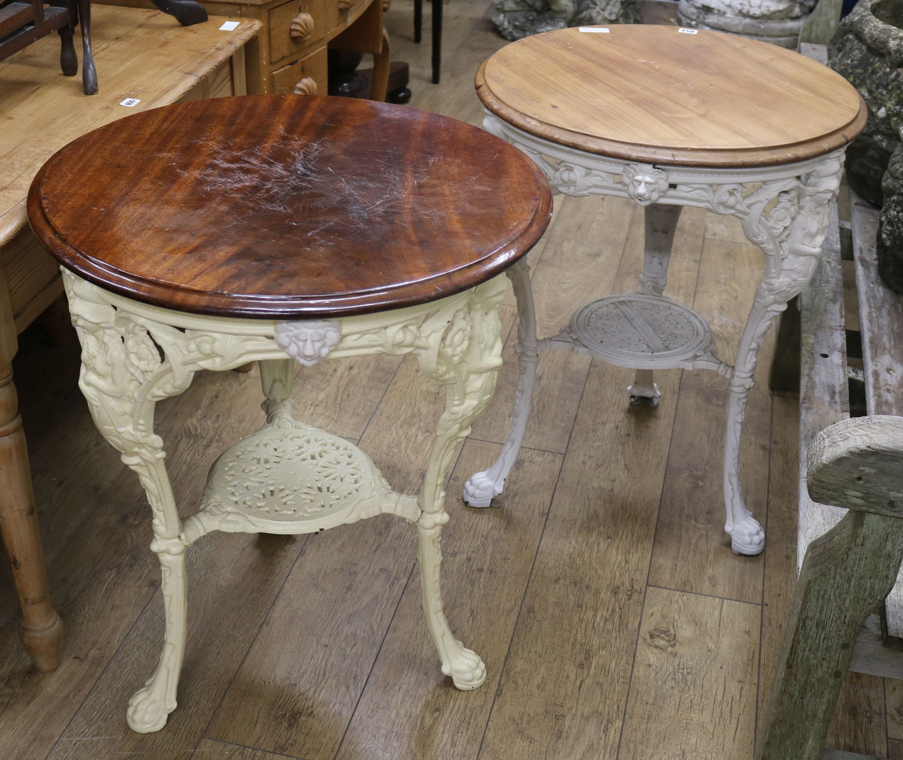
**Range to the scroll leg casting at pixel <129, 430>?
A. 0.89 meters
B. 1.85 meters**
B.

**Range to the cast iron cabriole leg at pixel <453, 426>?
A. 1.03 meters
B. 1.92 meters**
B.

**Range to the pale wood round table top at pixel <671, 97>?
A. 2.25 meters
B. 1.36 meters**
A.

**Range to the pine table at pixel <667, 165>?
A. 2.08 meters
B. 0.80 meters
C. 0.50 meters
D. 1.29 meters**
A.

